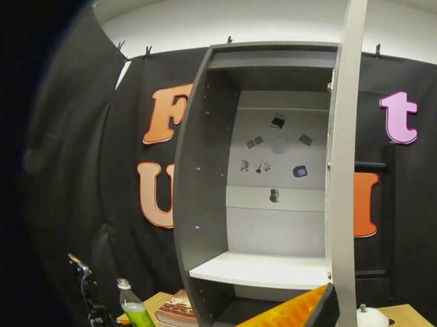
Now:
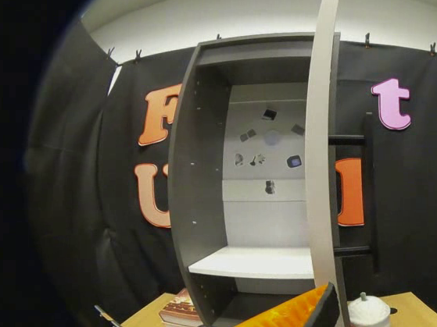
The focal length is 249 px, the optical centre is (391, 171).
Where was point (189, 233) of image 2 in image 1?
[191, 237]
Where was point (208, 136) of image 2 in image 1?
[214, 141]
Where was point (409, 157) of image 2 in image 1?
[413, 172]
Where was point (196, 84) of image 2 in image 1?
[206, 88]
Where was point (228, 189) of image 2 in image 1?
[232, 195]
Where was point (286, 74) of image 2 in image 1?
[296, 83]
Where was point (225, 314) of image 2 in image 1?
[222, 319]
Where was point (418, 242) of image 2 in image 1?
[418, 256]
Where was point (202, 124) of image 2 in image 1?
[209, 128]
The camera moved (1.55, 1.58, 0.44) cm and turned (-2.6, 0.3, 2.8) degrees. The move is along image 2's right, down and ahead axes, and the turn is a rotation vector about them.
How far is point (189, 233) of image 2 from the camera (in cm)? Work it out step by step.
Match in image 1: (191, 237)
Lens distortion: too large to triangulate
Estimated depth ≈ 45.1 cm
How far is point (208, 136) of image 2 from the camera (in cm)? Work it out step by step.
Match in image 1: (214, 141)
Lens distortion: too large to triangulate
Estimated depth ≈ 59.9 cm
